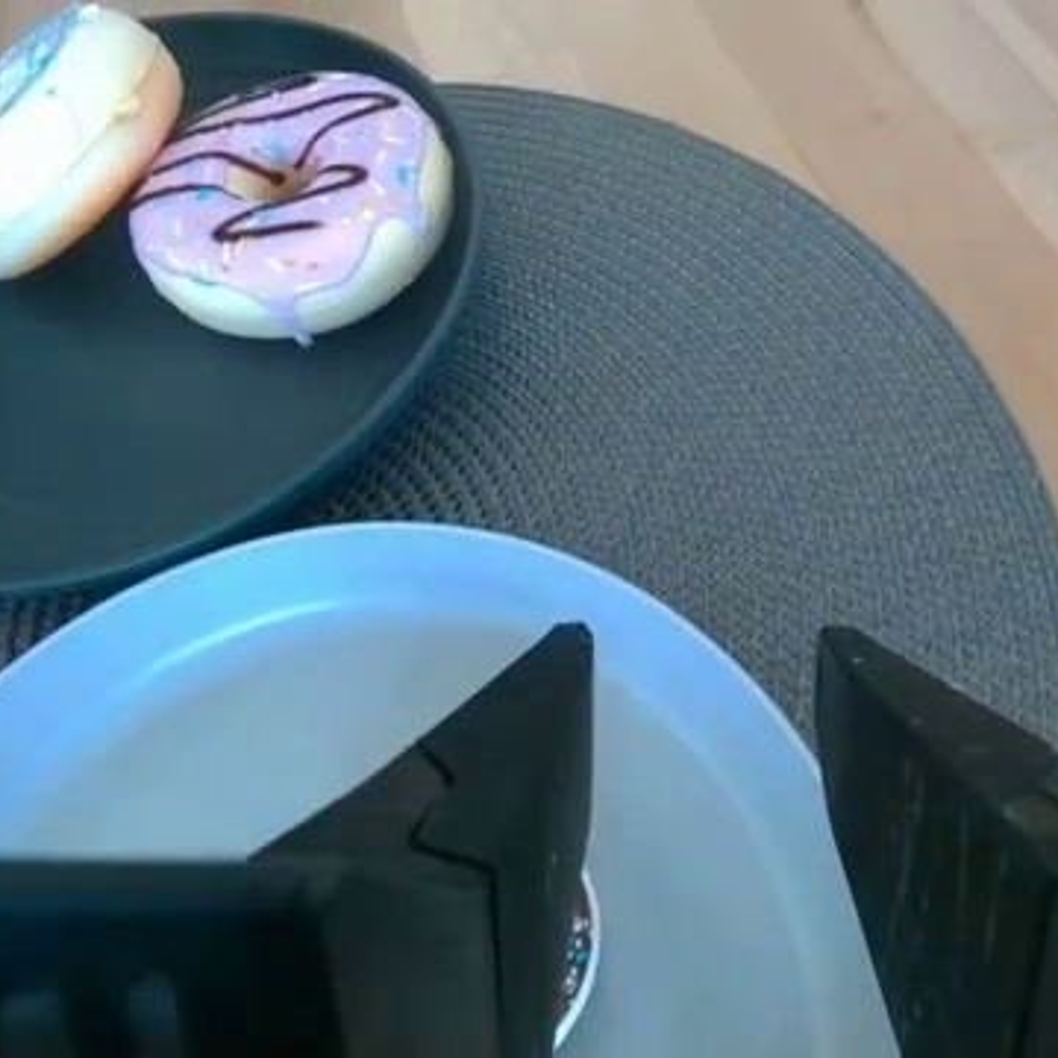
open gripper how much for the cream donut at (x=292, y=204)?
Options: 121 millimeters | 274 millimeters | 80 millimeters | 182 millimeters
80 millimeters
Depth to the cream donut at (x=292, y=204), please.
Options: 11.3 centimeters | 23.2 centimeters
23.2 centimeters
